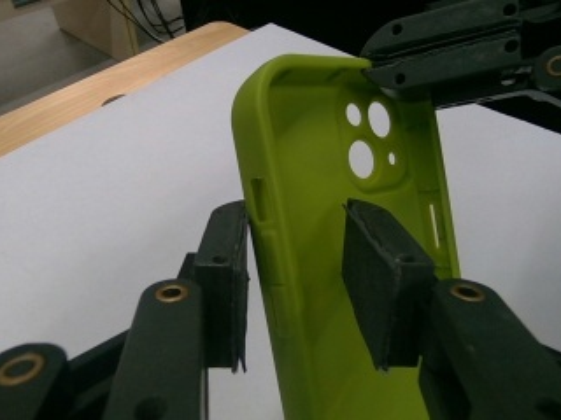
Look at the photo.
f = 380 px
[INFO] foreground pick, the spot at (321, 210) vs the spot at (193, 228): The spot at (321, 210).
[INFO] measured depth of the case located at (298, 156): 10.7 centimetres.
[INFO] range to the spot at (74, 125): 36.9 centimetres.
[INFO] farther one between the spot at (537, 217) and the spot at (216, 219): The spot at (537, 217).
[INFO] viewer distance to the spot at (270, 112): 10.1 centimetres.
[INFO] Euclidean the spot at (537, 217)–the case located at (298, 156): 30.7 centimetres.
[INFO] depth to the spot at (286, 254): 9.4 centimetres.
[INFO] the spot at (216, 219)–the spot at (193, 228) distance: 22.0 centimetres.
